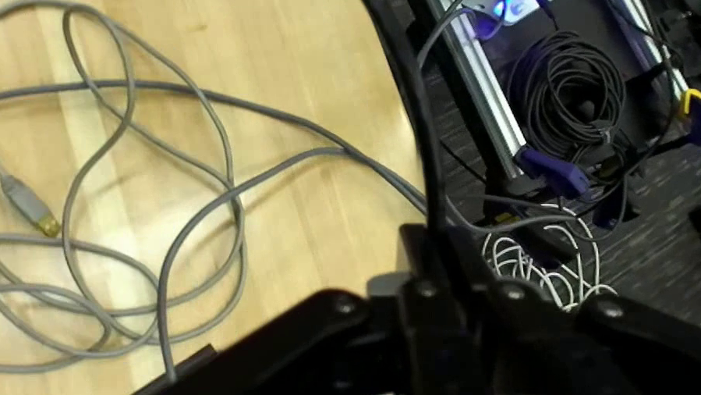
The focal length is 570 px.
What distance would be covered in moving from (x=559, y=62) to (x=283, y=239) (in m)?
0.420

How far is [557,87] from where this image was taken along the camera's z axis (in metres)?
0.687

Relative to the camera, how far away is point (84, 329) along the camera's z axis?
0.409 meters

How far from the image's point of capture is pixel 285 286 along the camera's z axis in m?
0.461

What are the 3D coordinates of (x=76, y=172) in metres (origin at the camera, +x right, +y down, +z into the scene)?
(-0.212, -0.019, 0.438)

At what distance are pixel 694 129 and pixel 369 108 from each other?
462 mm

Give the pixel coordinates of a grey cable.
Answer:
[164, 85]

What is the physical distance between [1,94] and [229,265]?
0.217 m

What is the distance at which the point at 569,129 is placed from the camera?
678mm

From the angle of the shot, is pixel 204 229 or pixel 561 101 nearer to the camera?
pixel 204 229

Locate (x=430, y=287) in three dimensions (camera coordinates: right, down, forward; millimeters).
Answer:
(18, 20, 127)

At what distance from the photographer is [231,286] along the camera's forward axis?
44.8cm

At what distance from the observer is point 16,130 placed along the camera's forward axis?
43.4 centimetres

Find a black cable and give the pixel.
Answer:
[425,136]

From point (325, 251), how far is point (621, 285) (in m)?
1.604

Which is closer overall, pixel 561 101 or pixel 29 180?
pixel 29 180

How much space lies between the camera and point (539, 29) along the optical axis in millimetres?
743

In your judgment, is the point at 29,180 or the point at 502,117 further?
the point at 502,117

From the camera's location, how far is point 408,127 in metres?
0.536
